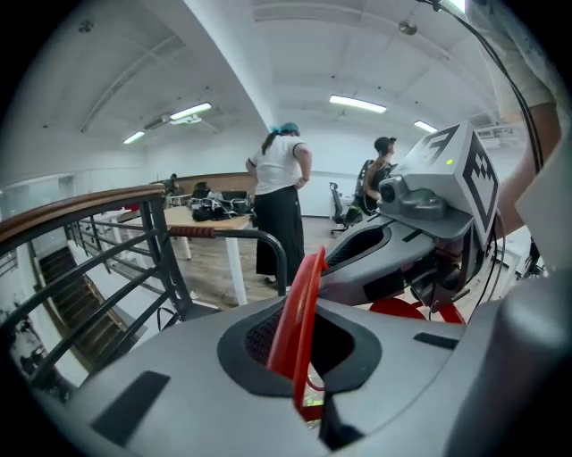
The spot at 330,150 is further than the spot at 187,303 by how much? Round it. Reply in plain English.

Approximately 337 cm.

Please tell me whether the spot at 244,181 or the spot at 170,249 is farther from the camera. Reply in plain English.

The spot at 244,181 lies farther out.

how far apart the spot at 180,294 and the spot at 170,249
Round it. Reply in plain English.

Approximately 31 cm.

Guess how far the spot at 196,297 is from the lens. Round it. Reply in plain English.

Close to 109 cm.

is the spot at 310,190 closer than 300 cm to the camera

No.

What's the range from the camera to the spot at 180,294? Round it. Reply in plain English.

The camera is 68 cm from the spot at 180,294.

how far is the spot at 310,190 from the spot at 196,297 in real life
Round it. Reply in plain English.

I get 410 cm.

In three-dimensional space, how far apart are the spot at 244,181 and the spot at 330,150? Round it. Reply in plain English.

About 298 cm.

